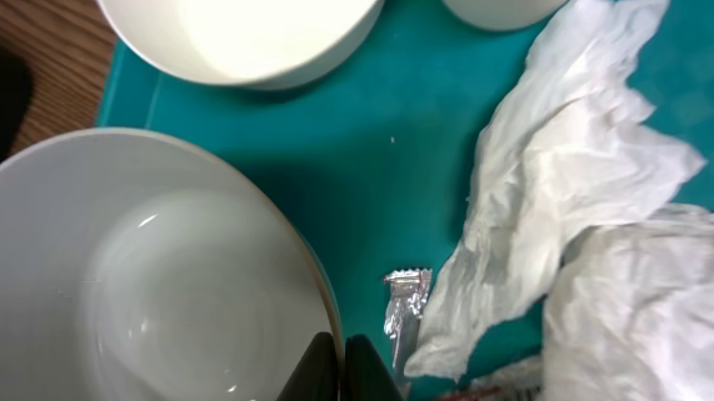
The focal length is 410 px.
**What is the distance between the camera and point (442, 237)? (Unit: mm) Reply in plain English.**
Approximately 173 millimetres.

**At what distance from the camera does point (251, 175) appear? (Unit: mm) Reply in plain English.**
Depth: 186 millimetres.

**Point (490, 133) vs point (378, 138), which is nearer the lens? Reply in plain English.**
Point (490, 133) is closest.

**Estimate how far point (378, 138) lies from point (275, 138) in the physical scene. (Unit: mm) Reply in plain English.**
approx 47 millimetres

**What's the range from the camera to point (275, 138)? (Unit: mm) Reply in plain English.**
Around 184 millimetres.

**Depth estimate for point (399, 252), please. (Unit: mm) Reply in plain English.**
Point (399, 252) sits about 176 millimetres away.

